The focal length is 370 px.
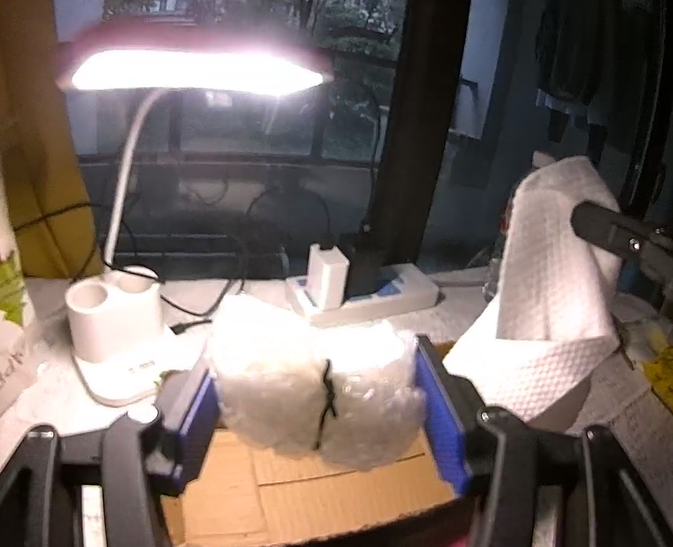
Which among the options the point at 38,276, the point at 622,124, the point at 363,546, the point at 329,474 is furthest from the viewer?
the point at 622,124

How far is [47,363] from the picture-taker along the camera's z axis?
0.852ft

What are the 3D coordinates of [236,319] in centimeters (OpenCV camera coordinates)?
(-2.7, 1.3, 9.7)

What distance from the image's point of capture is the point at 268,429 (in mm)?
92

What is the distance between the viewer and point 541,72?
4.373 ft

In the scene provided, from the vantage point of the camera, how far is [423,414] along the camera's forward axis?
95mm

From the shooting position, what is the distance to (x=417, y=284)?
18.62 inches

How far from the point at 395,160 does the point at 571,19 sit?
141.1cm

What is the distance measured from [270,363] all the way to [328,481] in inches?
7.85

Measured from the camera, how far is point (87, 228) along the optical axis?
349mm

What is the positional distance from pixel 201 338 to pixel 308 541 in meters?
0.25

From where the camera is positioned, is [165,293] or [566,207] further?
[165,293]

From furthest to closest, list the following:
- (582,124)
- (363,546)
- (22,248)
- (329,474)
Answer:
(582,124) → (22,248) → (329,474) → (363,546)

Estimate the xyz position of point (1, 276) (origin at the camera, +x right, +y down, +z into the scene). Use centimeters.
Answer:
(-24.0, 0.7, 18.5)

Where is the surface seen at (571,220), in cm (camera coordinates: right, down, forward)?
(11.0, -2.3, 14.6)

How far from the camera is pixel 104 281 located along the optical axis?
0.921 ft

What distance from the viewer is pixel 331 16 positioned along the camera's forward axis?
1.343ft

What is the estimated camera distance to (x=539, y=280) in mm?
151

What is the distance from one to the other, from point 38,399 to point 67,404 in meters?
0.03

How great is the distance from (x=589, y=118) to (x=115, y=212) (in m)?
1.65

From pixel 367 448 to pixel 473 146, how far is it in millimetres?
2352

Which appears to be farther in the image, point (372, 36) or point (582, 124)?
point (582, 124)
